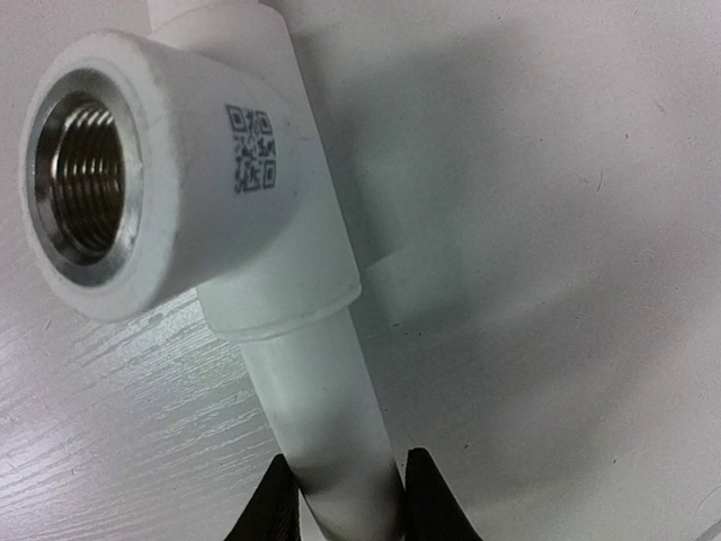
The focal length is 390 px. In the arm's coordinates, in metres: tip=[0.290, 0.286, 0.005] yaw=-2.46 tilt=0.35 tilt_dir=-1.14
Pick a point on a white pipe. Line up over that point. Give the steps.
White pipe: pixel (309, 374)
Where the gripper would land: (361, 465)
Error right in the picture ≈ -0.013 m
Error up in the picture ≈ 0.034 m
Picture right, in the arm's axes = (cos(yaw), sin(yaw)) = (cos(-2.46), sin(-2.46)) = (-0.777, -0.630)
Picture up, in the arm's axes = (-sin(yaw), cos(yaw)) = (0.630, -0.777)
Move = error right × picture right + error up × picture up = -0.013 × (-0.777, -0.630) + 0.034 × (0.630, -0.777) = (0.032, -0.018) m
Target = tip + move = (0.290, 0.286) + (0.032, -0.018) = (0.322, 0.268) m
Distance to move = √(0.032² + (-0.018)²) = 0.037 m
Lined up before the move (within 0.02 m)? 0.037 ≥ 0.02, so no
